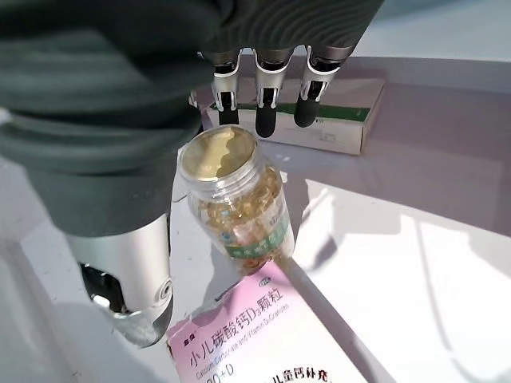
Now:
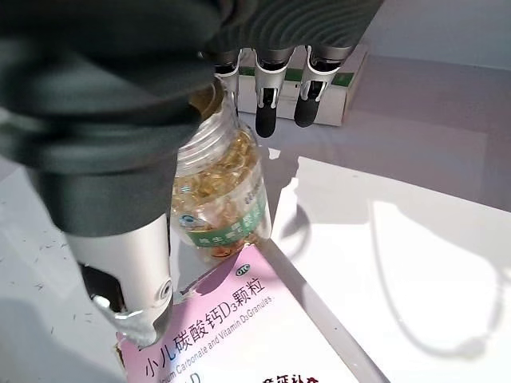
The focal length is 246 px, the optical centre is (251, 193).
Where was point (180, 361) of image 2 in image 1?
[217, 354]
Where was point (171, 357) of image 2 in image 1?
[210, 351]
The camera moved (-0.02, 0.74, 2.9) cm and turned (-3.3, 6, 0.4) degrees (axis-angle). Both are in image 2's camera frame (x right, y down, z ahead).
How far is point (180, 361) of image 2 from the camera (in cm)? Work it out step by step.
Same point in image 1: (217, 354)
Lens distortion: small
Without the rotation = (217, 354) rotated by (3.3, -6, -0.4) degrees = (193, 338)
Shift in y = 338 - 361 = -23 px
Pixels from centre = 338 - 193 = 145 px
Depth = (focal length * move down - pixels from centre * move ahead) / shift = (246 * 0.74 - 145 * 2.9) / (-23) = (182.04 - 420.5) / (-23) = -238.46 / (-23) = 10.4 cm
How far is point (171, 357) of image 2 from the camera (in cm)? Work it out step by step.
Same point in image 1: (210, 351)
Lens distortion: small
Without the rotation = (210, 351) rotated by (3.3, -6, -0.4) degrees = (186, 335)
Shift in y = 335 - 357 = -22 px
Pixels from centre = 335 - 193 = 142 px
Depth = (focal length * move down - pixels from centre * move ahead) / shift = (246 * 0.74 - 142 * 2.9) / (-22) = (182.04 - 411.8) / (-22) = -229.76 / (-22) = 10.4 cm
